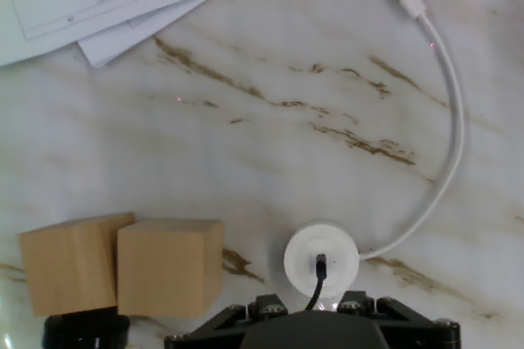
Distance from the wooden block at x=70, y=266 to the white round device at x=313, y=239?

16.5 centimetres

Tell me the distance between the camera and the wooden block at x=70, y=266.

29.4 centimetres

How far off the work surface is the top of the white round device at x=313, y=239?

2.1 centimetres

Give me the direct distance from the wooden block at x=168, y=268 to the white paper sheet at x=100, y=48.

17.3 centimetres

